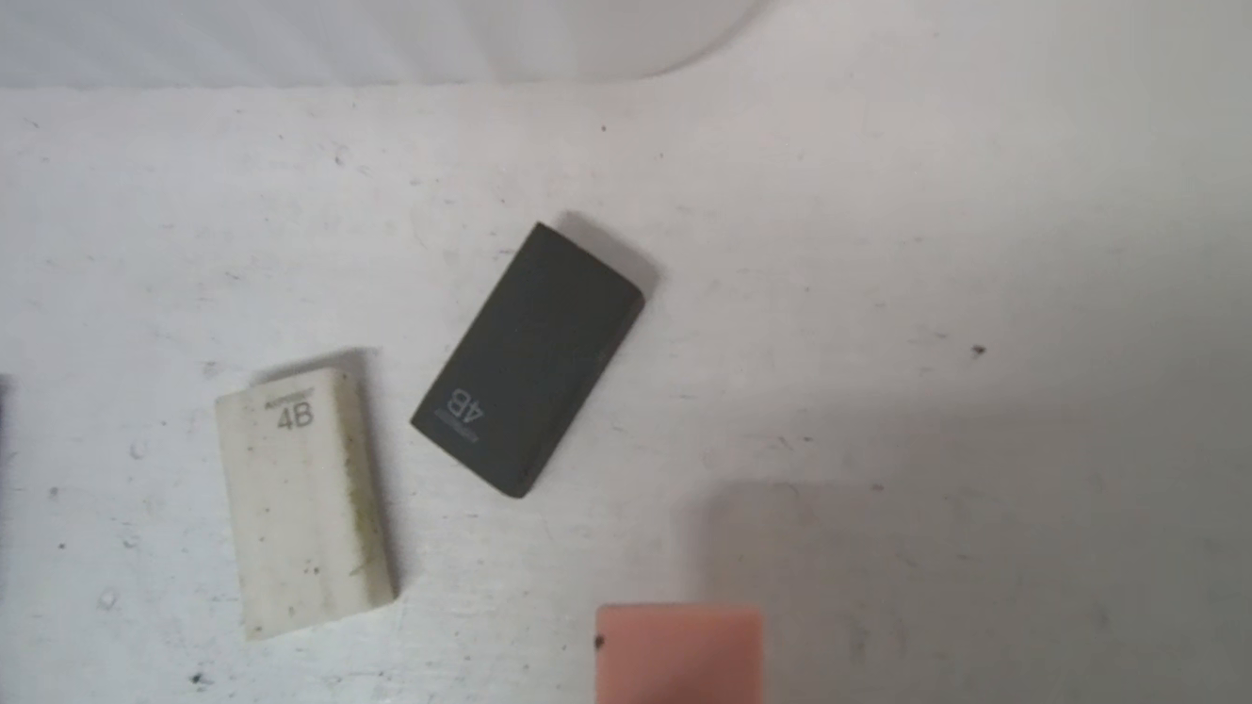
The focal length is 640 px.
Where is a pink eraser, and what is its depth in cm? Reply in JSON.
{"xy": [681, 682], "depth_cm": 8.8}
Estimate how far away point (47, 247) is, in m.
0.14
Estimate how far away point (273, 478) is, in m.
0.12
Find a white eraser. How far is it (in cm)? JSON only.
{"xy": [303, 498], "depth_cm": 12.0}
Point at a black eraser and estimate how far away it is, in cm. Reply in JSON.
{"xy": [528, 359], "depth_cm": 12.1}
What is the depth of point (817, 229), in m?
0.13
